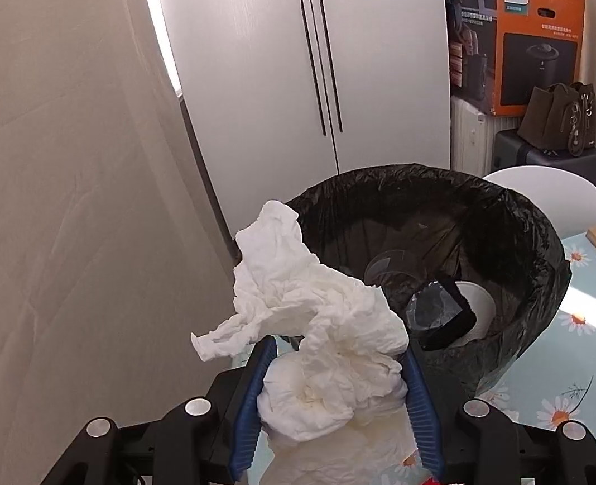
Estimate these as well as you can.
Query: From the camera's point of view, which is nearer: the appliance box near <520, 39> or the white crumpled tissue near <320, 341>? Format: JSON
Result: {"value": "white crumpled tissue"}
Query: Estimate the real-world distance between the appliance box near <520, 39> and the bin liner near <532, 240>. [cm] Format: JSON
Result: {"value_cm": 101.0}
Query: Guess how far the bin liner near <532, 240> is from the lens. [cm] Format: JSON
Result: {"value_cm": 24.0}
Query: As seen in the photo, which lies farther from the camera: the point at <68, 156> or the point at <208, 369>? Format: JSON
Result: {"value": "point at <208, 369>"}
Query: How far does the point at <393, 229> lie from the point of view of this shot, in cm? Format: JSON
Result: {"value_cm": 39.8}
Query: Can you tell how far the point at <568, 308> is from the camera, in cm? Format: JSON
Result: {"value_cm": 35.8}
